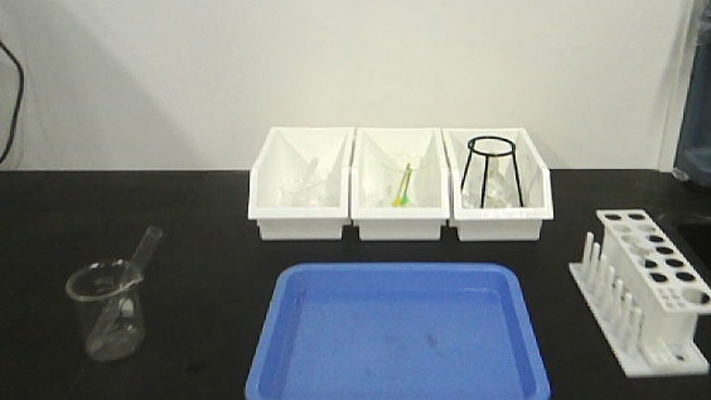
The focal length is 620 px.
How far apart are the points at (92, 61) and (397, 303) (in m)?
0.751
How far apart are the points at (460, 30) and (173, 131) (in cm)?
58.8
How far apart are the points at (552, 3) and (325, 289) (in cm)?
65.0
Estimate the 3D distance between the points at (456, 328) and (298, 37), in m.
0.613
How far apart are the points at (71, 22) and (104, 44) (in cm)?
6.4
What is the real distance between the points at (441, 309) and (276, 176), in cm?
45.9
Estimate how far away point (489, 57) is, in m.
1.149
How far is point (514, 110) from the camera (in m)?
1.188
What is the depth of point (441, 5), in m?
1.108
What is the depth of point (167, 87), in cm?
117.6
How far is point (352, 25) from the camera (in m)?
1.124
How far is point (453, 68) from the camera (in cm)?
115.9
